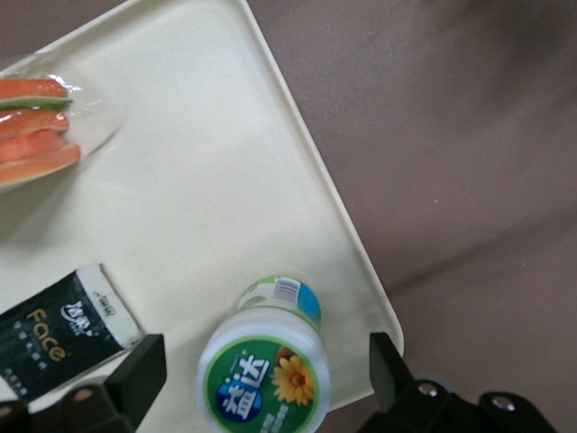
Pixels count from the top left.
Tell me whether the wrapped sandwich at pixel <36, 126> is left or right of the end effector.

Left

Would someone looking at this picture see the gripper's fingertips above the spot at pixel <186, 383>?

Yes

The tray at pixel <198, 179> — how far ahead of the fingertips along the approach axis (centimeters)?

6.5 centimeters

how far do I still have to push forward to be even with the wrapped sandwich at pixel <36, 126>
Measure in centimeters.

4.7 centimeters

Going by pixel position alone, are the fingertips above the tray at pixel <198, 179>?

No

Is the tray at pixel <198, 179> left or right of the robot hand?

Left

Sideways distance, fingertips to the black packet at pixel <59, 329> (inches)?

Left: 4.8 inches

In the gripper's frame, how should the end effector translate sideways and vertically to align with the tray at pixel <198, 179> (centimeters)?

Left: 4.7 centimeters, up: 6.8 centimeters

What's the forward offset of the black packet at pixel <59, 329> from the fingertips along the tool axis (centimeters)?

3.6 centimeters

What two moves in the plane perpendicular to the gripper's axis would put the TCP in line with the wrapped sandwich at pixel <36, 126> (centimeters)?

Left: 13.2 centimeters, up: 9.8 centimeters

